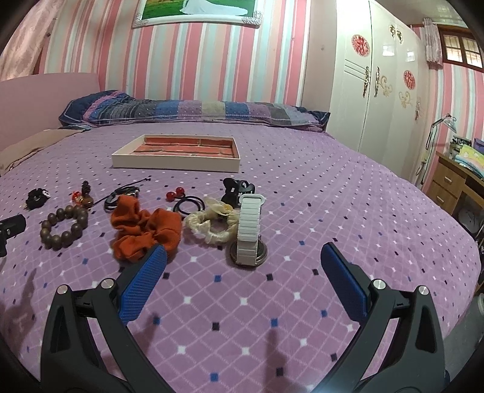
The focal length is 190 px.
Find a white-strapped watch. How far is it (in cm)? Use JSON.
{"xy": [251, 202], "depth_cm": 20.4}
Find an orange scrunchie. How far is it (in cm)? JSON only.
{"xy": [125, 217], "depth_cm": 17.4}
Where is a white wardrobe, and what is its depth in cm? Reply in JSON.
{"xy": [380, 85], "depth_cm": 114.2}
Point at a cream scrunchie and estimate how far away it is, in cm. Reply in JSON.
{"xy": [197, 221], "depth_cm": 21.8}
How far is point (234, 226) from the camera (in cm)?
23.4
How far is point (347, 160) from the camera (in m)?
0.681
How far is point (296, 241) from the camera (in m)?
0.233
